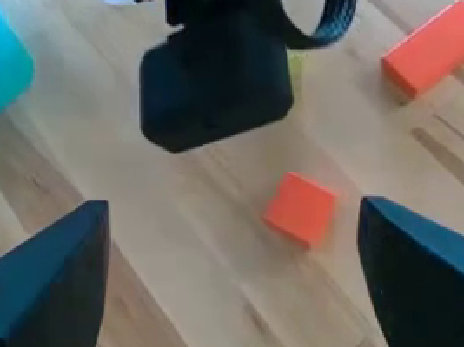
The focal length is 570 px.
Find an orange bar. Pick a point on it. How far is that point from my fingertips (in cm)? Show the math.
Where the fingertips would meet: pixel (239, 220), depth ≈ 10.9 cm
Orange bar: pixel (450, 37), depth ≈ 33.2 cm
Forward = object depth − fingertip depth = 33.2 − 10.9 = 22.3 cm
Right of the fingertips ≈ 14.6 cm
Down from the fingertips ≈ -7.0 cm
Distance = √(forward² + right² + down²) = √(22.3² + 14.6² + (-7.0)²) = 27.6 cm
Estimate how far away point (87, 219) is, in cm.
9.4
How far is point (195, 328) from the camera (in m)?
0.326
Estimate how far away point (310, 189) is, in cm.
30.8
